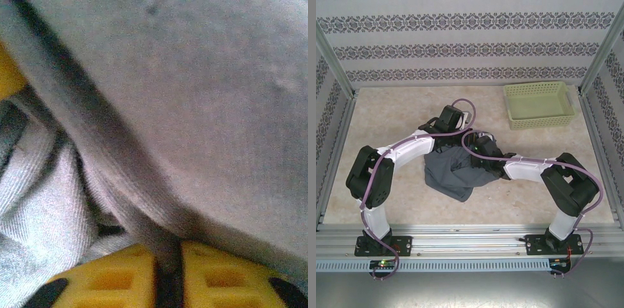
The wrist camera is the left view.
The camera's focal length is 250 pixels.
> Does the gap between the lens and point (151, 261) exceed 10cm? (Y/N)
N
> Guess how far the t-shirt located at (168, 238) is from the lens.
8.1cm
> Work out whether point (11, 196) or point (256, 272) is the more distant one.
point (11, 196)
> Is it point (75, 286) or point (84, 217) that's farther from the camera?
point (84, 217)
